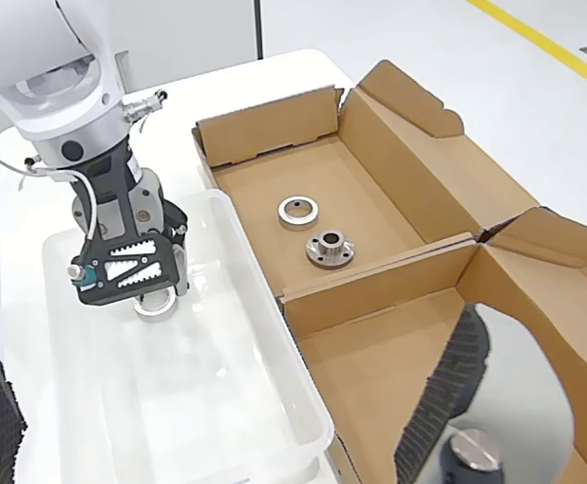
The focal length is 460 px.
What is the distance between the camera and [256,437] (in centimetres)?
40.0

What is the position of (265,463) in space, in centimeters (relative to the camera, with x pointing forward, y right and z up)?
(30.8, -2.1, -15.7)

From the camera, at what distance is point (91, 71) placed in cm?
31.9

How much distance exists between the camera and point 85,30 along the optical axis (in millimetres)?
294

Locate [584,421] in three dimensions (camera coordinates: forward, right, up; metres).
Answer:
(0.388, 0.248, -0.152)

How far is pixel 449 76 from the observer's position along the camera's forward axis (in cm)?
217.8

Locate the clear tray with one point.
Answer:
(184, 407)

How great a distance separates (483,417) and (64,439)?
1.077 feet

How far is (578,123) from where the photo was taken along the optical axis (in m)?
1.917

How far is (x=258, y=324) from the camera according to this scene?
0.470 metres

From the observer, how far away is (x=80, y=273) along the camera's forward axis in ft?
0.937

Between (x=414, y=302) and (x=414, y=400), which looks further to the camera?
(x=414, y=302)

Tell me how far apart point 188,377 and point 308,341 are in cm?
12.9

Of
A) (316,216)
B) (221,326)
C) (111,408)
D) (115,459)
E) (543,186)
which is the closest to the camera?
(115,459)

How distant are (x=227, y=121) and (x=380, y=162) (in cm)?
21.2

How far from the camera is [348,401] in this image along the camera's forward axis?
0.426 m

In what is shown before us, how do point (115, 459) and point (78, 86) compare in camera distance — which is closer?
point (78, 86)

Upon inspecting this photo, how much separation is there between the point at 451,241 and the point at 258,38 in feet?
2.850
